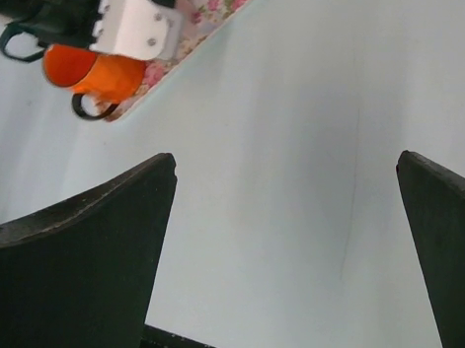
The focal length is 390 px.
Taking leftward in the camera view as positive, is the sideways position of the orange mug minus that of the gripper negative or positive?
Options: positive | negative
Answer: positive
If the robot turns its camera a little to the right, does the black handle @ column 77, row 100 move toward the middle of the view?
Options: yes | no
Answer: no
